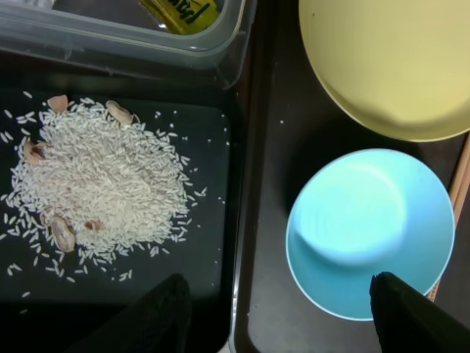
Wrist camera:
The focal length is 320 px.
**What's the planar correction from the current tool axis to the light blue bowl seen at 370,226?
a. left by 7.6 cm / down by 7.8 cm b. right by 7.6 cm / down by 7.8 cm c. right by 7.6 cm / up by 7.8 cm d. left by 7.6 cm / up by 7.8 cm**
b.

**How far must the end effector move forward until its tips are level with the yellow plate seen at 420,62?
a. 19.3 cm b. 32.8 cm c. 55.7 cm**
a.

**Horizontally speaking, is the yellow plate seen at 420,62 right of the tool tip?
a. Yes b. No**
a.

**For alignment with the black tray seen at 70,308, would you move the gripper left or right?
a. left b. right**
a.

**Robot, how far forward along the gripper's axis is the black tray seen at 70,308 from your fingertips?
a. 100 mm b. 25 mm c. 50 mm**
a.

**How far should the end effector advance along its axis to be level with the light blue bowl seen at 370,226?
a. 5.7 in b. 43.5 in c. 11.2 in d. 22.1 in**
a.

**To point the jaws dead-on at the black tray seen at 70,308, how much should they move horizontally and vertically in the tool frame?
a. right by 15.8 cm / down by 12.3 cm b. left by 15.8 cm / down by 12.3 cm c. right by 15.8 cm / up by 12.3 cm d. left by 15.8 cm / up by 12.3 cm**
b.

